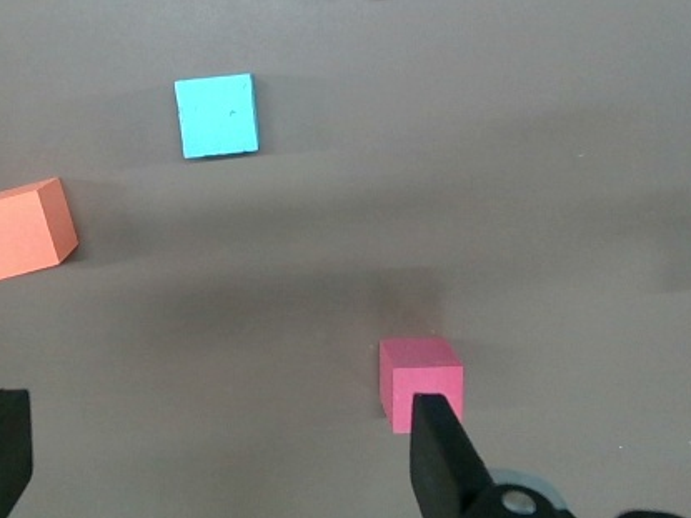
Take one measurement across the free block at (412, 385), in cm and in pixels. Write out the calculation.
Actual span ≈ 7.0 cm
Edge pixels: (380, 385), (463, 385)
Apparent span = 463 − 380 = 83 px
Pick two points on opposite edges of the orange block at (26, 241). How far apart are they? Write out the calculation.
Actual span ≈ 6.6 cm
Edge pixels: (11, 190), (35, 270)
Apparent span = √((35 − 11)² + (270 − 190)²) = 84 px
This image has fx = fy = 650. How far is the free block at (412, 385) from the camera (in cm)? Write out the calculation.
Depth = focal length × actual span / apparent span = 650 × 7.0 / 83 = 54.8 cm
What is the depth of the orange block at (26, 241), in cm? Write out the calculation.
Depth = focal length × actual span / apparent span = 650 × 6.6 / 84 = 51.1 cm
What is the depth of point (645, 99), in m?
0.56
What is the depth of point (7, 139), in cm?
55.3
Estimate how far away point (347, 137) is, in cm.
55.9
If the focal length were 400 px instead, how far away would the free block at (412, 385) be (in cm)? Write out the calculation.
Depth = focal length × actual span / apparent span = 400 × 7.0 / 83 = 33.7 cm
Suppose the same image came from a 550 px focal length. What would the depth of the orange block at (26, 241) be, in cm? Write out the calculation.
Depth = focal length × actual span / apparent span = 550 × 6.6 / 84 = 43.2 cm
